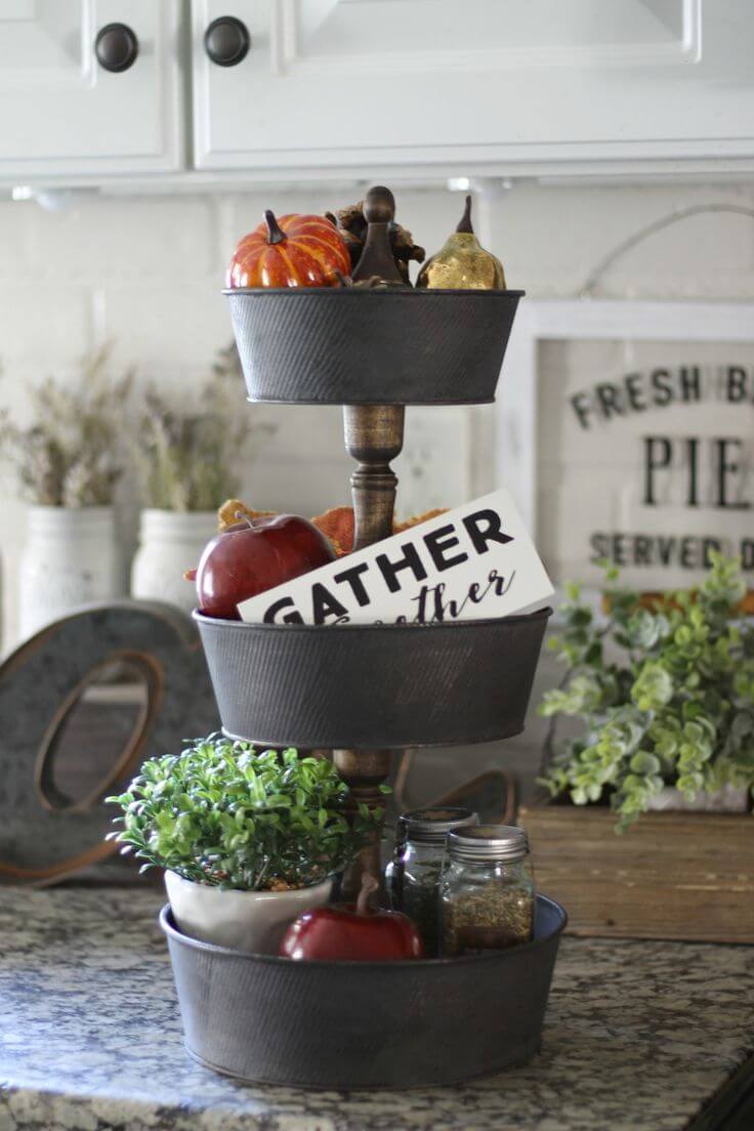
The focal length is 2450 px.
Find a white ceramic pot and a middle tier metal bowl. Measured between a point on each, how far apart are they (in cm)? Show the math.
White ceramic pot: pixel (240, 913), depth ≈ 178.2 cm
Middle tier metal bowl: pixel (373, 680), depth ≈ 171.3 cm
Gap in the image plane ≈ 19.8 cm
Depth gap = 178.2 - 171.3 = 6.9 cm
Distance = sqrt(gap in the image plane^2 + depth gap^2) = sqrt(19.8^2 + 6.9^2) = 21.0 cm
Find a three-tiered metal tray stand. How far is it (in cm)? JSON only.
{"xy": [372, 711], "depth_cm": 171.8}
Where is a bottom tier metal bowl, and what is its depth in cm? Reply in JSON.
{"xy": [364, 1011], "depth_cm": 172.2}
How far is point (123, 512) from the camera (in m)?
2.63
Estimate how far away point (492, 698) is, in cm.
174.5
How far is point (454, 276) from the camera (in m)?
1.74
